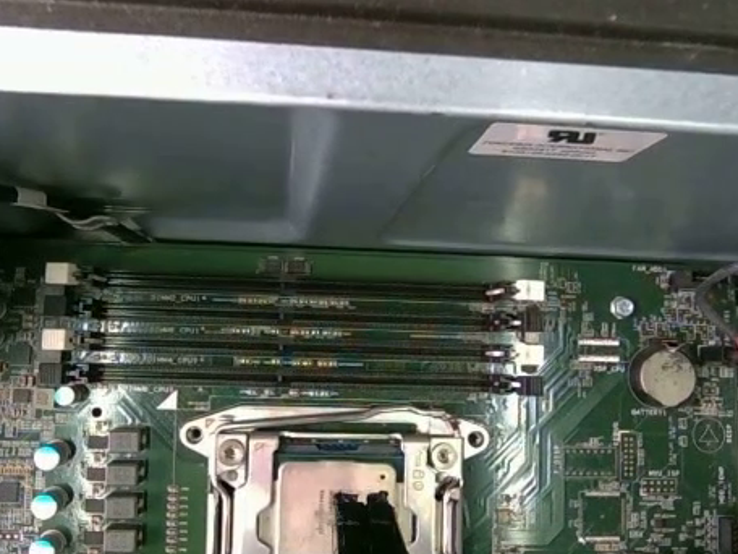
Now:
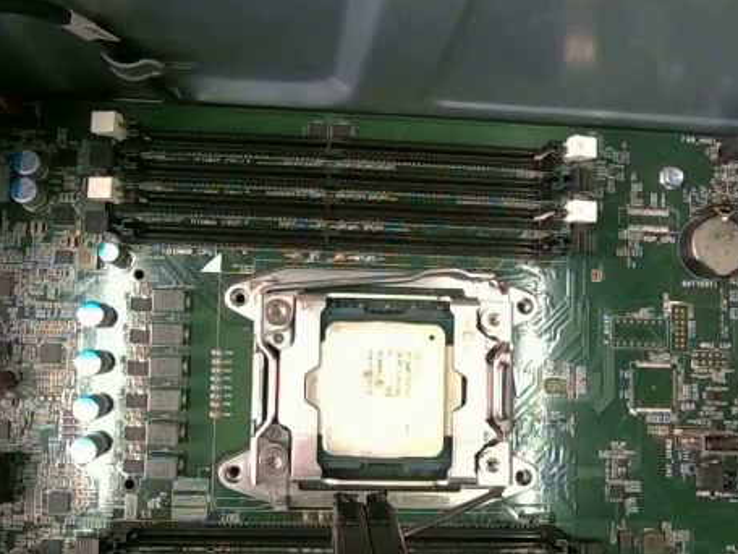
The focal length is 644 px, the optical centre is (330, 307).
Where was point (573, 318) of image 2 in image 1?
[524, 449]
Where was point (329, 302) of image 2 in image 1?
[282, 440]
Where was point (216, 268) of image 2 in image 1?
[171, 405]
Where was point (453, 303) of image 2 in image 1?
[404, 440]
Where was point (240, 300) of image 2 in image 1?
[195, 436]
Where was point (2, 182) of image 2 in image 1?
out of view
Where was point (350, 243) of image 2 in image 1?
[303, 380]
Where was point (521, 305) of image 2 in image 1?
[473, 437]
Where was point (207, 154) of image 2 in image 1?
[163, 293]
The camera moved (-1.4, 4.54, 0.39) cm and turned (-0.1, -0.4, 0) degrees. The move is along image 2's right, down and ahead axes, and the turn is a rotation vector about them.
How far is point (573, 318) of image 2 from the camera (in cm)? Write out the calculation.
In image 1: (524, 449)
Lens distortion: small
With the camera's turn undone = (524, 449) rotated by (0.1, 0.4, 0) degrees = (529, 448)
Shift in y = 448 - 318 = 130 px
Pixels from centre = 448 - 307 = 141 px
Depth = (focal length * move down - pixels from centre * move ahead) / shift = (644 * 4.54 - 141 * 0.39) / 130 = (2923.76 - 54.99) / 130 = 2868.77 / 130 = 22.1 cm
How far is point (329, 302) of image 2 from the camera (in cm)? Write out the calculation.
In image 1: (282, 440)
Lens distortion: small
With the camera's turn undone = (282, 440) rotated by (0.1, 0.4, 0) degrees = (287, 439)
Shift in y = 439 - 302 = 137 px
Pixels from centre = 439 - 307 = 132 px
Depth = (focal length * move down - pixels from centre * move ahead) / shift = (644 * 4.54 - 132 * 0.39) / 137 = (2923.76 - 51.48) / 137 = 2872.28 / 137 = 21.0 cm
